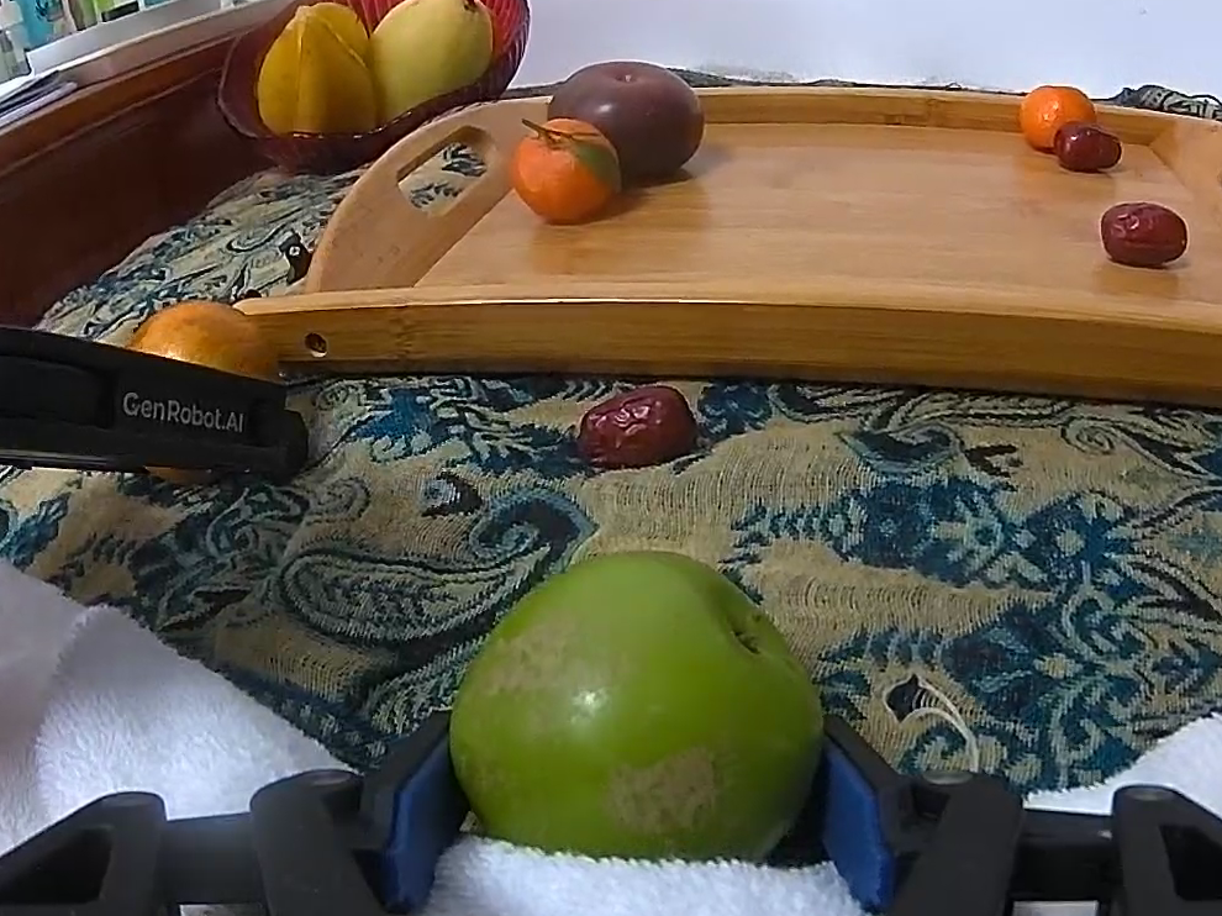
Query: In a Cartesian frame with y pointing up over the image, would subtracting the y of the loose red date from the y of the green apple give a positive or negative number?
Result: Negative
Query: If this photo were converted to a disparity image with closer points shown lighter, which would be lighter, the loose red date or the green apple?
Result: The green apple
